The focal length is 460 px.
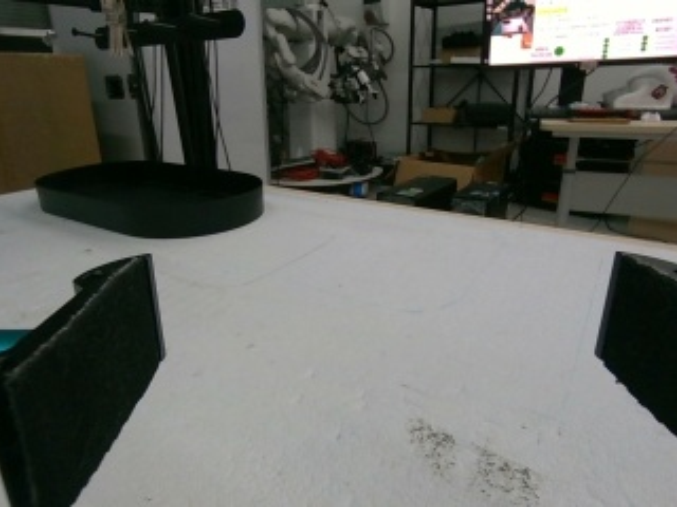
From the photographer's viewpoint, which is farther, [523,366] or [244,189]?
[244,189]

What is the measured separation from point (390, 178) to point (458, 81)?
989 millimetres

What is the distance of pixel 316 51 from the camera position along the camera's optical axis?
239.7cm

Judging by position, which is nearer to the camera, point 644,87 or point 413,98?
point 644,87

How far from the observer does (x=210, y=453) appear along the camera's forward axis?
0.174 metres

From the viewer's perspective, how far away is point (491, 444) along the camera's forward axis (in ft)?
0.582

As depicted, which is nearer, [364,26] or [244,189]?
[244,189]

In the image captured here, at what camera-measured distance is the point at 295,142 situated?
250.2 cm

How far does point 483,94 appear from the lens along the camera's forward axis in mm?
3195

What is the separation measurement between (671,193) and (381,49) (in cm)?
196.3

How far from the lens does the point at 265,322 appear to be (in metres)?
0.266

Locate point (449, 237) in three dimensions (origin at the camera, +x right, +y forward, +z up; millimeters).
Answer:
(94, 394, 14)

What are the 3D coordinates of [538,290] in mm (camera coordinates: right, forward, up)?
(129, 299, -24)

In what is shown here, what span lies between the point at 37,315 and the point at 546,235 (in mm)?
383

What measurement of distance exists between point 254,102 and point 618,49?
1.254 meters

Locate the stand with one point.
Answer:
(151, 195)

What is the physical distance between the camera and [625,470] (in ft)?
0.541

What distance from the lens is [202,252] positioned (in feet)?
1.227
